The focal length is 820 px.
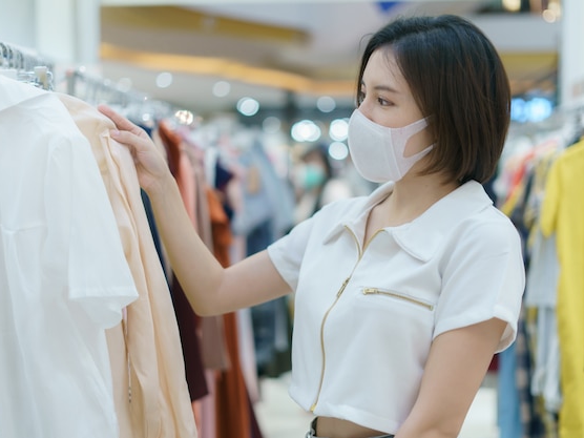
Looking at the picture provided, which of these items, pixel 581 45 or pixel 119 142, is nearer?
pixel 119 142

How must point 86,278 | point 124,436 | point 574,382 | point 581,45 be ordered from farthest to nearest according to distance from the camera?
point 581,45, point 574,382, point 124,436, point 86,278

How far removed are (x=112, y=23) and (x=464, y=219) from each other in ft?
13.0

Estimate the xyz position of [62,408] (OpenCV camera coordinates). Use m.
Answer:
(-0.39, 0.32, 1.38)

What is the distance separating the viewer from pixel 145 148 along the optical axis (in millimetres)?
1786

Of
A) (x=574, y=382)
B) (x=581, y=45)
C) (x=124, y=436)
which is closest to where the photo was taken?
(x=124, y=436)

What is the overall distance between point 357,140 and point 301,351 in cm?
45

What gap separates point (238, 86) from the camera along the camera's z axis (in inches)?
369

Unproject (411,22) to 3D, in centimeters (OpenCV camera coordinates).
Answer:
(24, -39, 162)

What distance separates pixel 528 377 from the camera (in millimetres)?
3043

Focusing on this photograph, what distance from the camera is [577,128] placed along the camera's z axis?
9.27 ft

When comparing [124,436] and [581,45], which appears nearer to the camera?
[124,436]

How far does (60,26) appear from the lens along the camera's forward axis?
4.01 metres

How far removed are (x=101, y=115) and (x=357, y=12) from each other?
4770 millimetres

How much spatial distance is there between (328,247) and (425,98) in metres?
0.40

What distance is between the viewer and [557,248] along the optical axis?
2569 mm

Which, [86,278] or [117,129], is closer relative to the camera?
[86,278]

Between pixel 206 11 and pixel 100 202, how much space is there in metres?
4.71

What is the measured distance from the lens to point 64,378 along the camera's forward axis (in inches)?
54.7

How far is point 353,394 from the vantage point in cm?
156

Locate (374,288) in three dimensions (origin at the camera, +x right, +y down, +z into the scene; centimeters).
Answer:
(16, 13, 156)

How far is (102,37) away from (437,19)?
150 inches

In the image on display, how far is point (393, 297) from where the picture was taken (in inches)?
60.8
